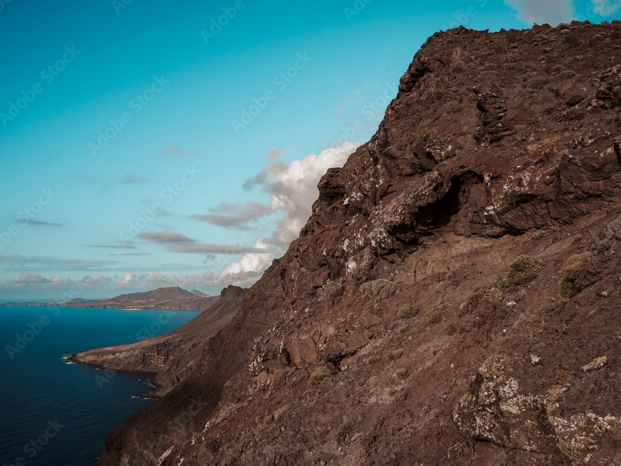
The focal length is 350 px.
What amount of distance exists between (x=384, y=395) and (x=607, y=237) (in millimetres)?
8739

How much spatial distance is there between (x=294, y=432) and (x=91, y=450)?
157 ft

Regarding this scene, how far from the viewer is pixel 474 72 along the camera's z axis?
24.1 meters

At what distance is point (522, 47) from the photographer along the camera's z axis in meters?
24.6

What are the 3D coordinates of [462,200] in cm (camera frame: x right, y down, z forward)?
(801, -171, 1813)

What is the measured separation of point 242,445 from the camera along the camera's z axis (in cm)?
1471

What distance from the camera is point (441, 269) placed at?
56.9 ft

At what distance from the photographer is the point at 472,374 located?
9.72 meters

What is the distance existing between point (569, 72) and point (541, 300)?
15636 mm

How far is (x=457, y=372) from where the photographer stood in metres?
10.5

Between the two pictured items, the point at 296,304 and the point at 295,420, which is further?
the point at 296,304

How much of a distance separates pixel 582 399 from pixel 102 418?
226 ft

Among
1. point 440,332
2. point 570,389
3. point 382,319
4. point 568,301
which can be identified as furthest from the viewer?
point 382,319

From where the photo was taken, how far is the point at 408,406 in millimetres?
10582

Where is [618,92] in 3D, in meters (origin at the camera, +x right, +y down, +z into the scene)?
(12.64, -5.75, 14.11)

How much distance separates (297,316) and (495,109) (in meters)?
17.1

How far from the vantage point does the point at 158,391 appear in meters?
70.7

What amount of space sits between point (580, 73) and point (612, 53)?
305 centimetres

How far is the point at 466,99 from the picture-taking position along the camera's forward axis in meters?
22.3

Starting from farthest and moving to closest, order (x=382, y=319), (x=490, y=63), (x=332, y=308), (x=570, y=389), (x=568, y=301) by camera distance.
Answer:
(x=490, y=63) → (x=332, y=308) → (x=382, y=319) → (x=568, y=301) → (x=570, y=389)

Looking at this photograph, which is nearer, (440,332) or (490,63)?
(440,332)

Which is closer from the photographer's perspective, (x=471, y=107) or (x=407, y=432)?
(x=407, y=432)

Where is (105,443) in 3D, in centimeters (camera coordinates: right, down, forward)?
(-2282, 2347, 3860)
